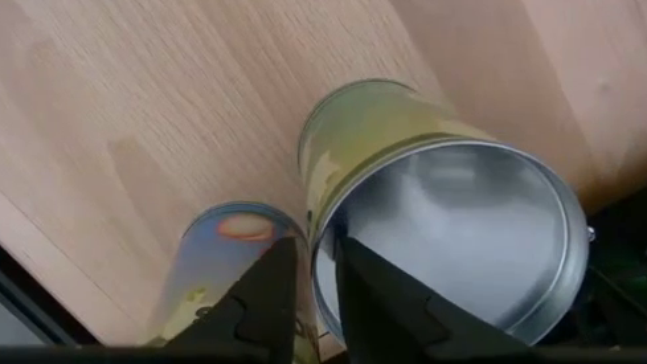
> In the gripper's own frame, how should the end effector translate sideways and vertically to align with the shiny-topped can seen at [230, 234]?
left 3.1 cm, then down 2.7 cm
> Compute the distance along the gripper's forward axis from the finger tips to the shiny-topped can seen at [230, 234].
roughly 6.1 cm
